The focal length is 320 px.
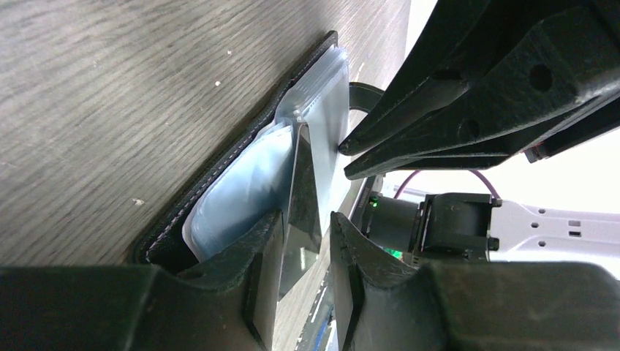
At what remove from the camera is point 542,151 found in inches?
5.72

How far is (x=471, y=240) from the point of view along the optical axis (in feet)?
1.026

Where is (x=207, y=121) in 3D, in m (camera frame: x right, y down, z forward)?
(-0.033, -0.018, 0.102)

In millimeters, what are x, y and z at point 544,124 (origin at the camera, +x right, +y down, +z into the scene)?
(81, -18, 107)

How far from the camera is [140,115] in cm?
7.8

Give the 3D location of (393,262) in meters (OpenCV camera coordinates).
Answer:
(0.022, 0.022, 0.083)

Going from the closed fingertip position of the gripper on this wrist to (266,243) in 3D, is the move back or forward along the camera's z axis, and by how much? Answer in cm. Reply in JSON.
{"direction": "back", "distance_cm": 5.0}

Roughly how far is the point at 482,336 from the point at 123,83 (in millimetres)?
82

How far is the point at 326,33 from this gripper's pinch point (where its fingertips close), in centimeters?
10.6

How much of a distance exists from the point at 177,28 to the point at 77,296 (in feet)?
0.243

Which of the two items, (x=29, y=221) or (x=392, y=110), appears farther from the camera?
(x=392, y=110)

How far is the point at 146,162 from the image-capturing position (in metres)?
0.083

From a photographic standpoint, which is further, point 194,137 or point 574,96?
point 194,137

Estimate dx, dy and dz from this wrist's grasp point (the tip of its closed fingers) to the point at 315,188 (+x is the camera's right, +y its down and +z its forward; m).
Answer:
(0.005, -0.012, 0.013)

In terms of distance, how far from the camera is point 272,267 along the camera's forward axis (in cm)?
10.7

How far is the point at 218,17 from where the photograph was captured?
0.320 ft

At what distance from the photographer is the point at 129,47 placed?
0.072m

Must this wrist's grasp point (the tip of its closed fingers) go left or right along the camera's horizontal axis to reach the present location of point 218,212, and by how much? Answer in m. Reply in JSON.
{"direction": "left", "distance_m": 0.029}

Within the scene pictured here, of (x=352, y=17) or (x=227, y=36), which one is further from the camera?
(x=352, y=17)

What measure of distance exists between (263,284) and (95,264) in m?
0.042

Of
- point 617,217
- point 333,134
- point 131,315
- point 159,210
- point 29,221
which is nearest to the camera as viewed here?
point 131,315

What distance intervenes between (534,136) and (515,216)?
0.236m

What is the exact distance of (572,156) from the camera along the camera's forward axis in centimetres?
55.3

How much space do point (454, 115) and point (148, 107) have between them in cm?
10.2

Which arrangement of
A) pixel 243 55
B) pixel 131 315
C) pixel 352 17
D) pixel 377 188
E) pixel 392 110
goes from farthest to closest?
pixel 377 188
pixel 352 17
pixel 392 110
pixel 243 55
pixel 131 315

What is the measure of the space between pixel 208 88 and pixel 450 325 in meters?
0.093

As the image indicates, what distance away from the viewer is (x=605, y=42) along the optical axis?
0.073 metres
